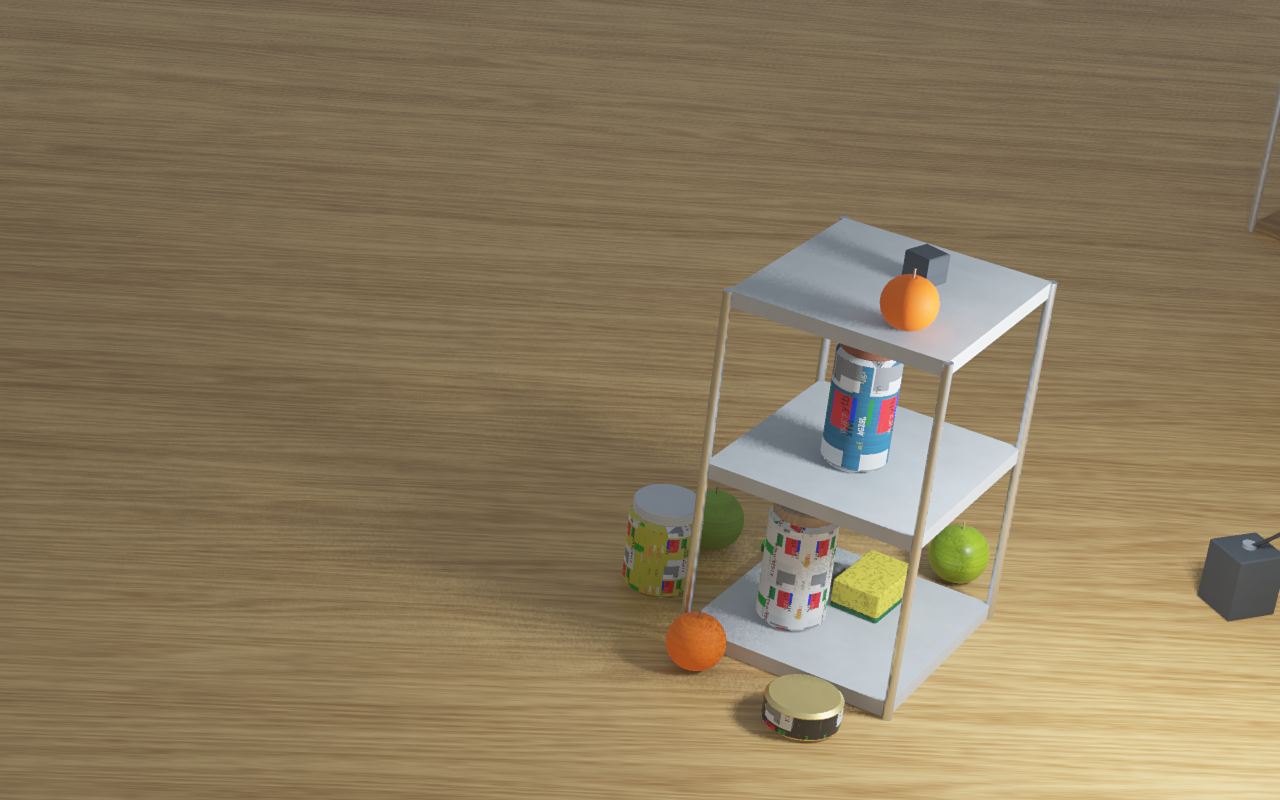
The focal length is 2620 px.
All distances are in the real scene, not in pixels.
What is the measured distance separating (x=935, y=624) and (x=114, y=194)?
1.54 m

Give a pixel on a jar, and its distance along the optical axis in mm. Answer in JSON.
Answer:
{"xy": [860, 410], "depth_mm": 2779}

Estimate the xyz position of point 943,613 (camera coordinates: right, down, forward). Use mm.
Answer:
(345, 243, 2974)

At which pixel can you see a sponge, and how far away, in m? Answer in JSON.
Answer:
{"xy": [870, 587], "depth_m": 2.936}

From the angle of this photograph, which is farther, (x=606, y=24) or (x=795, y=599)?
(x=606, y=24)

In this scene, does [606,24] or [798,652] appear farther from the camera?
[606,24]

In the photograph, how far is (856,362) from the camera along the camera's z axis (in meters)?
2.76

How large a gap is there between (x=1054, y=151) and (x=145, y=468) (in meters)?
1.94

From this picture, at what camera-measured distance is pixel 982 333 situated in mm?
2685

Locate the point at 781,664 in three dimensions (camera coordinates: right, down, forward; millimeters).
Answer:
(154, 287, 2843)

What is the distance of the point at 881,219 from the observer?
4.10 m

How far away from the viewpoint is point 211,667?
108.05 inches

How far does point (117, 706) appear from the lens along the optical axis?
266.1cm

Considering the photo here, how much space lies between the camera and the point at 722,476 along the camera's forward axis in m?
2.80

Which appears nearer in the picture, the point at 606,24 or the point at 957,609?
the point at 957,609

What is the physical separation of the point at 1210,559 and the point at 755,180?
1.33 meters

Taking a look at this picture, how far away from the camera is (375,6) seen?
4.79 m

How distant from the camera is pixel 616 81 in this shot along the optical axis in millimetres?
4557

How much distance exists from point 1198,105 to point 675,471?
1.92 meters
